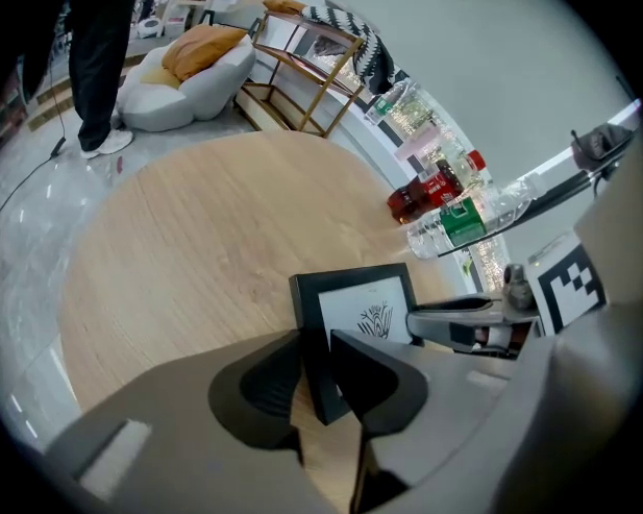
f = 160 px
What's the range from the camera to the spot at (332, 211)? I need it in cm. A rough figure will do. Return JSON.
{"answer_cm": 17}
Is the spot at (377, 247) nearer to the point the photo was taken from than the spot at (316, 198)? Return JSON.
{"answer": false}
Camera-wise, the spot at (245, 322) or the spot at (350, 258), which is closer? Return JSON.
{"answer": "spot at (245, 322)"}
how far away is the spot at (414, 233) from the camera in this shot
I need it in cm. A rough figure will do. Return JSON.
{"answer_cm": 24}
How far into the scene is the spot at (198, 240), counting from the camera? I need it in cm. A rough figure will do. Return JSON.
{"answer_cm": 9}
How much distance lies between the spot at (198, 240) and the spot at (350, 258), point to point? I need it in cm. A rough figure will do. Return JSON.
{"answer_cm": 13}
